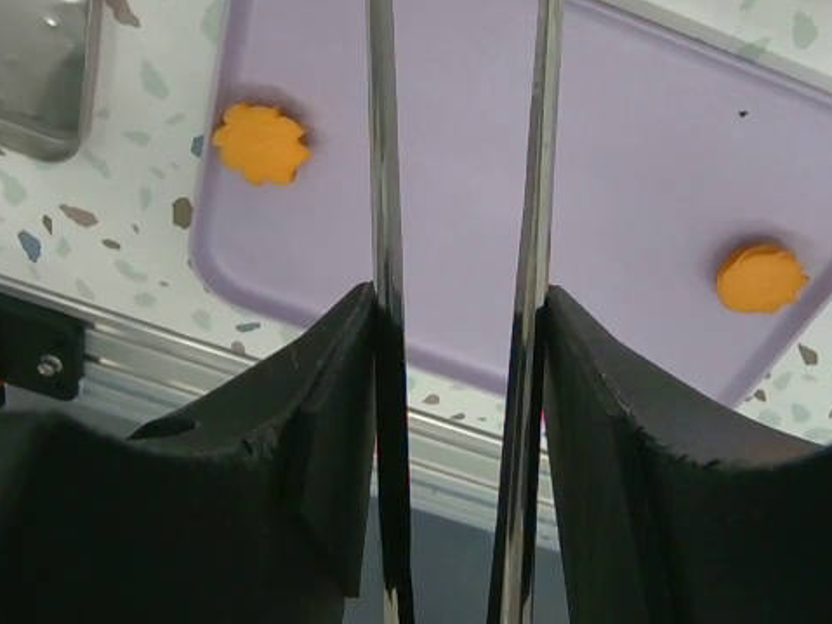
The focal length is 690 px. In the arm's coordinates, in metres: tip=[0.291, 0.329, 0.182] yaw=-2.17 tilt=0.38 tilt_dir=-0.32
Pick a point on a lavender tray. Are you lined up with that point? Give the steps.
Lavender tray: pixel (693, 153)
Going straight down, the gripper lands at: (507, 68)
Gap right in the picture ~ 0.085 m
Gap up in the picture ~ -0.036 m
Picture right, in the arm's axes = (cos(yaw), sin(yaw)) = (cos(-2.17), sin(-2.17)) = (-0.564, -0.826)
Picture up, in the arm's axes = (-sin(yaw), cos(yaw)) = (0.826, -0.564)
Move = gap right * picture right + gap up * picture up = 0.085 * (-0.564, -0.826) + (-0.036) * (0.826, -0.564) = (-0.078, -0.050) m
Goal = tip + move = (0.291, 0.329) + (-0.078, -0.050) = (0.213, 0.279) m
Distance to move = sqrt((-0.078)**2 + (-0.050)**2) = 0.093 m
Lined up (within 0.02 m)? 0.093 >= 0.02, so no
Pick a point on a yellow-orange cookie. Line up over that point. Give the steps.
Yellow-orange cookie: pixel (257, 138)
Going straight down, the gripper lands at: (507, 68)
Gap right in the picture ~ -0.113 m
Gap up in the picture ~ -0.032 m
Picture right, in the arm's axes = (cos(yaw), sin(yaw)) = (cos(-2.17), sin(-2.17)) = (-0.564, -0.826)
Picture up, in the arm's axes = (-sin(yaw), cos(yaw)) = (0.826, -0.564)
Move = gap right * picture right + gap up * picture up = -0.113 * (-0.564, -0.826) + (-0.032) * (0.826, -0.564) = (0.037, 0.111) m
Goal = tip + move = (0.291, 0.329) + (0.037, 0.111) = (0.328, 0.440) m
Distance to move = sqrt(0.037**2 + 0.111**2) = 0.117 m
Lined up before moving (within 0.02 m)? 0.117 >= 0.02, so no
